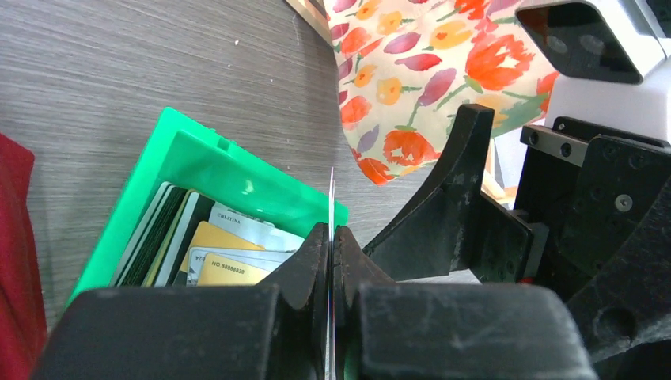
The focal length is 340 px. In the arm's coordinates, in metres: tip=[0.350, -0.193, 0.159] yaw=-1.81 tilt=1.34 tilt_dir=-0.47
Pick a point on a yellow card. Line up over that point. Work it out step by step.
Yellow card: at (225, 271)
Where the gripper would land: (208, 264)
Offset right in the picture: about 0.012 m
Offset up in the picture: about -0.003 m
Picture right, in the arm's axes = (cos(yaw), sin(yaw)) = (cos(-1.81), sin(-1.81)) = (-0.237, -0.972)
Picture up, in the arm's axes = (-sin(yaw), cos(yaw)) = (0.972, -0.237)
Move = offset right * picture right + offset up * picture up = 0.012 * (-0.237, -0.972) + (-0.003) * (0.972, -0.237) = (-0.006, -0.011) m
Goal = tip + move = (0.350, -0.193) + (-0.006, -0.011) = (0.344, -0.204) m
Distance to move = sqrt((-0.006)^2 + (-0.011)^2) = 0.013 m
Already lined up (within 0.02 m)? 0.013 < 0.02, so yes
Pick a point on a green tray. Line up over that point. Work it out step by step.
Green tray: at (189, 157)
Where the gripper would land: (208, 264)
Offset right in the picture: about -0.036 m
Offset up in the picture: about 0.053 m
Picture right, in the arm's axes = (cos(yaw), sin(yaw)) = (cos(-1.81), sin(-1.81)) = (-0.237, -0.972)
Picture up, in the arm's axes = (-sin(yaw), cos(yaw)) = (0.972, -0.237)
Move = offset right * picture right + offset up * picture up = -0.036 * (-0.237, -0.972) + 0.053 * (0.972, -0.237) = (0.060, 0.022) m
Goal = tip + move = (0.350, -0.193) + (0.060, 0.022) = (0.410, -0.171) m
Distance to move = sqrt(0.060^2 + 0.022^2) = 0.064 m
Already lined up (within 0.02 m)? 0.064 >= 0.02, so no
